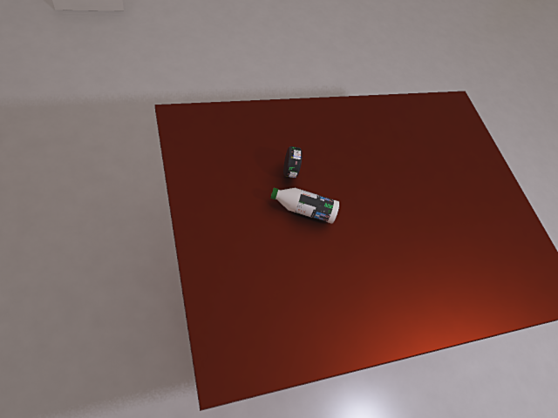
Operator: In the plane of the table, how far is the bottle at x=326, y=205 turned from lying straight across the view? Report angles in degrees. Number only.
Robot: 13
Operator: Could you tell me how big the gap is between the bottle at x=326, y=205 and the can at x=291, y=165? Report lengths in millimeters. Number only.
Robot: 40
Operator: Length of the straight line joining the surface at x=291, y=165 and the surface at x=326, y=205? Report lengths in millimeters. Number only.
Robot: 144
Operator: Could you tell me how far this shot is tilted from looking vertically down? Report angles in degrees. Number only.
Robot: 32
